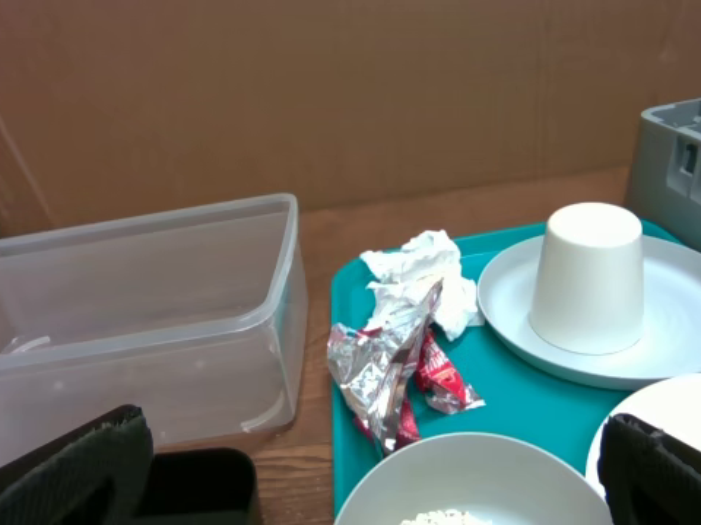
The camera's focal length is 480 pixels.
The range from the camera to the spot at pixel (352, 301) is 16 inches.
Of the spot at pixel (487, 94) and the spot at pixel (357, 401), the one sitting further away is the spot at pixel (487, 94).
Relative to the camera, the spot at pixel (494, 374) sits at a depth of 13 inches.
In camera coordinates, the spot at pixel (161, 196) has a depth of 25 inches.
